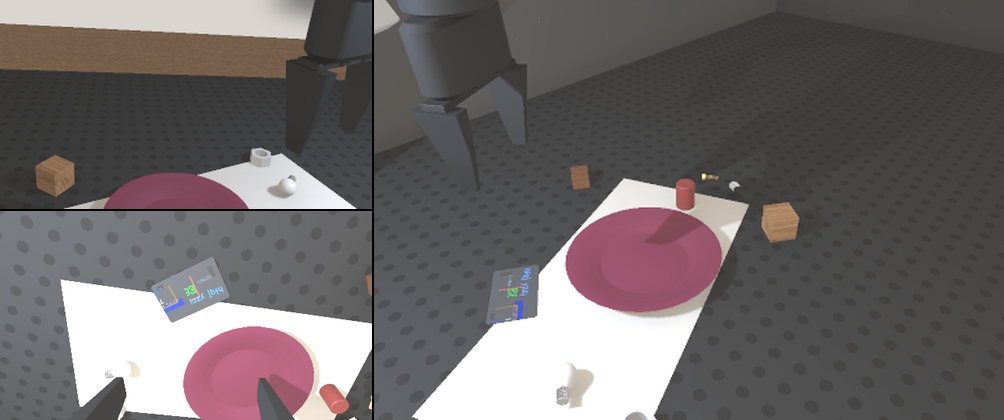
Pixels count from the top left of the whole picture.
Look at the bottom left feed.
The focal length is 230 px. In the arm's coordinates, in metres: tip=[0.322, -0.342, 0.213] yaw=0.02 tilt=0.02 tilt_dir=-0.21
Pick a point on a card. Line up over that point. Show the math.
Card: at (191, 290)
Going straight down, the gripper lands at: (200, 304)
Offset right in the image ≈ -0.011 m
Offset up in the image ≈ 0.019 m
Image right, in the arm's axes = (cos(yaw), sin(yaw)) = (cos(0.02), sin(0.02)) = (1.000, 0.020)
Image up, in the arm's axes = (-sin(yaw), cos(yaw)) = (-0.020, 1.000)
Move = offset right × image right + offset up × image up = -0.011 × (1.000, 0.020) + 0.019 × (-0.020, 1.000) = (-0.011, 0.019) m
New position = tip + move = (0.322, -0.342) + (-0.011, 0.019) = (0.311, -0.323) m
Distance to move = √((-0.011)² + 0.019²) = 0.022 m
Lined up before the move (within 0.02 m)? 0.022 ≥ 0.02, so no
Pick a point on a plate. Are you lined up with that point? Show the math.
Plate: at (238, 373)
Going straight down, the gripper lands at: (200, 304)
Offset right in the image ≈ 0.056 m
Offset up in the image ≈ -0.104 m
Image right, in the arm's axes = (cos(yaw), sin(yaw)) = (cos(0.02), sin(0.02)) = (1.000, 0.020)
Image up, in the arm's axes = (-sin(yaw), cos(yaw)) = (-0.020, 1.000)
Move = offset right × image right + offset up × image up = 0.056 × (1.000, 0.020) + (-0.104) × (-0.020, 1.000) = (0.058, -0.103) m
New position = tip + move = (0.322, -0.342) + (0.058, -0.103) = (0.380, -0.445) m
Distance to move = √(0.058² + (-0.103)²) = 0.118 m
Lined up (within 0.02 m)? 0.118 ≥ 0.02, so no
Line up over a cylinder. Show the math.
Cylinder: at (333, 399)
Going straight down, the gripper lands at: (200, 304)
Offset right in the image ≈ 0.192 m
Offset up in the image ≈ -0.130 m
Image right, in the arm's axes = (cos(yaw), sin(yaw)) = (cos(0.02), sin(0.02)) = (1.000, 0.020)
Image up, in the arm's axes = (-sin(yaw), cos(yaw)) = (-0.020, 1.000)
Move = offset right × image right + offset up × image up = 0.192 × (1.000, 0.020) + (-0.130) × (-0.020, 1.000) = (0.195, -0.126) m
New position = tip + move = (0.322, -0.342) + (0.195, -0.126) = (0.517, -0.468) m
Distance to move = √(0.195² + (-0.126)²) = 0.232 m
Lined up before the move (within 0.02 m)? 0.232 ≥ 0.02, so no
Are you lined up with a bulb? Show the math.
Bulb: at (120, 370)
Going straight down, the gripper lands at: (200, 304)
Offset right in the image ≈ -0.109 m
Offset up in the image ≈ -0.086 m
Image right, in the arm's axes = (cos(yaw), sin(yaw)) = (cos(0.02), sin(0.02)) = (1.000, 0.020)
Image up, in the arm's axes = (-sin(yaw), cos(yaw)) = (-0.020, 1.000)
Move = offset right × image right + offset up × image up = -0.109 × (1.000, 0.020) + (-0.086) × (-0.020, 1.000) = (-0.107, -0.088) m
New position = tip + move = (0.322, -0.342) + (-0.107, -0.088) = (0.215, -0.430) m
Distance to move = √((-0.107)² + (-0.088)²) = 0.139 m
Lined up (within 0.02 m)? 0.139 ≥ 0.02, so no
